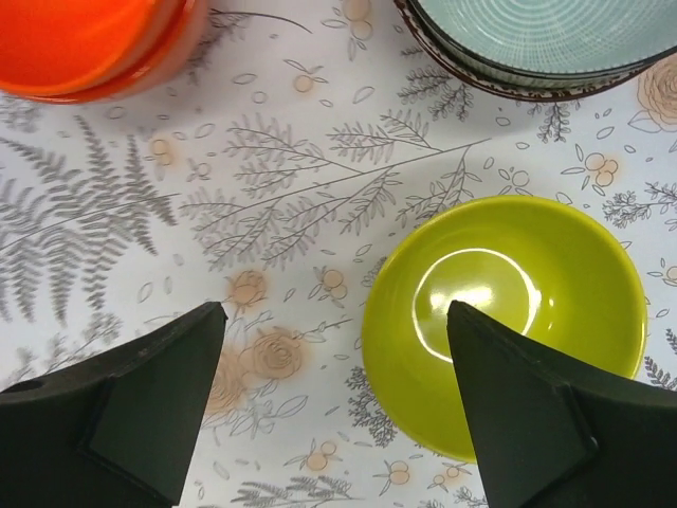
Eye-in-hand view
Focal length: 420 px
[request] From where this photo was taken, how far away is the spot at (607, 274)? Tell me briefly.
[reply] About 16.7 cm.
[request] How much distance lies between the spot at (607, 274) and the spot at (592, 338), point to point? Tell me briefly.
[reply] 3.2 cm
[request] How much distance separates the camera from the spot at (502, 114)? Tell me briefly.
[reply] About 19.9 cm.
[request] 7 cm — is the spot at (592, 338) closer than that to the camera?
[reply] No.
